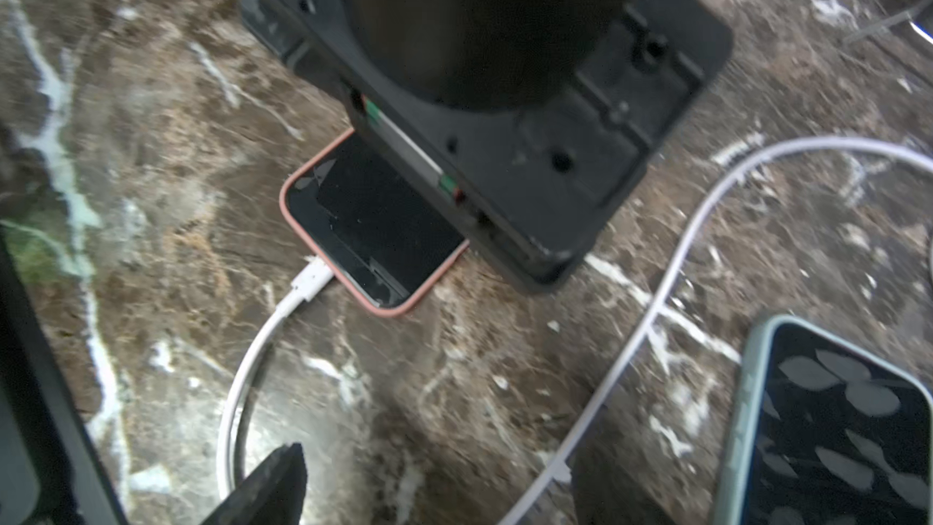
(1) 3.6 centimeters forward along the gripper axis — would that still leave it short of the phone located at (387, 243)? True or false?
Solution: True.
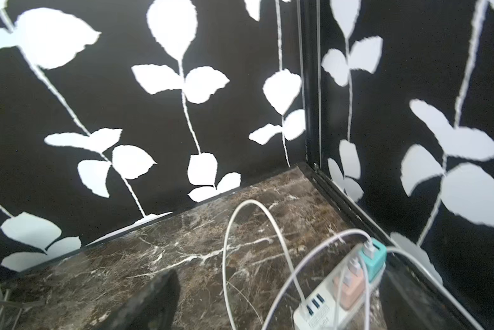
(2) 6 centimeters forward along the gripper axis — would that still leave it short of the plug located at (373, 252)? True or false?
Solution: True.
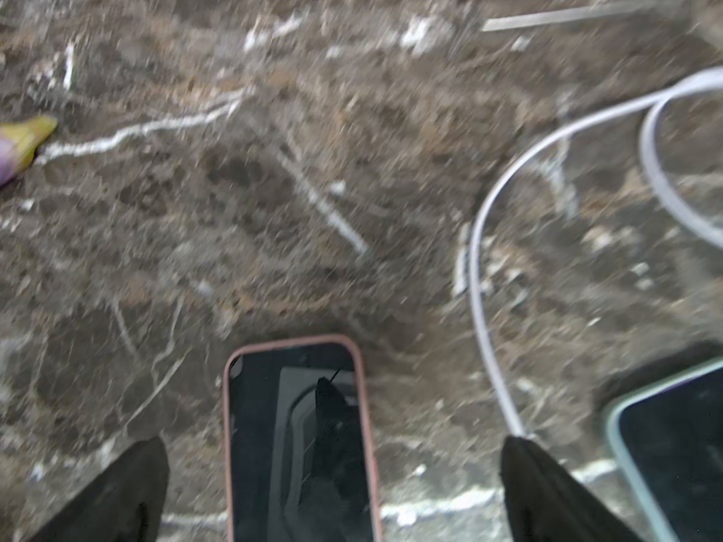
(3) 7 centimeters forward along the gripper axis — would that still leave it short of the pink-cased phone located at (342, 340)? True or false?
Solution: True.
